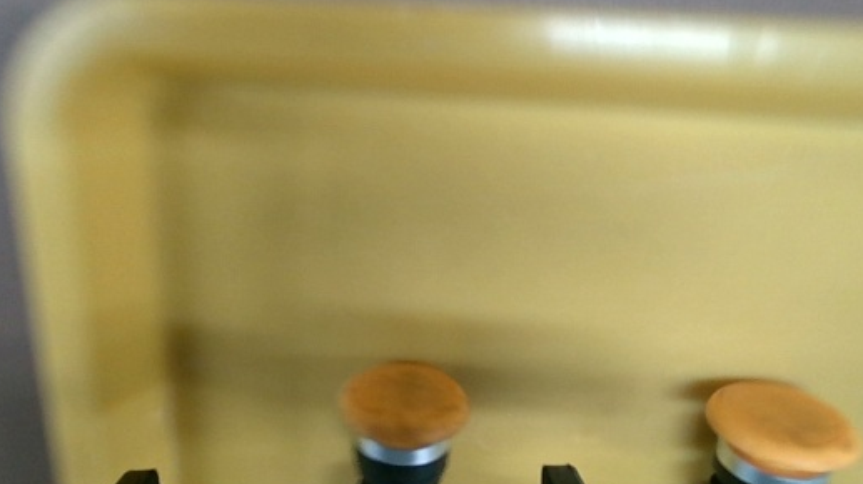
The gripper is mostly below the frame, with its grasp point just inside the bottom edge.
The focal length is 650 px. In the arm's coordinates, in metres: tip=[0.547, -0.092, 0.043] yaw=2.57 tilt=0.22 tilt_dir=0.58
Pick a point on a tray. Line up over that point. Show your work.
Tray: pixel (526, 224)
Where the gripper would land: (364, 417)
Gap right in the image ≈ 0.046 m
Gap up in the image ≈ 0.054 m
Image right, in the arm's axes = (cos(yaw), sin(yaw)) = (cos(2.57), sin(2.57)) = (-0.841, 0.541)
Image up, in the arm's axes = (-sin(yaw), cos(yaw)) = (-0.541, -0.841)
Move = gap right × image right + gap up × image up = 0.046 × (-0.841, 0.541) + 0.054 × (-0.541, -0.841) = (-0.068, -0.021) m
Goal = tip + move = (0.547, -0.092) + (-0.068, -0.021) = (0.479, -0.113) m
Length of the move = √((-0.068)² + (-0.021)²) = 0.071 m
Lined up before moving (within 0.02 m)? 0.071 ≥ 0.02, so no
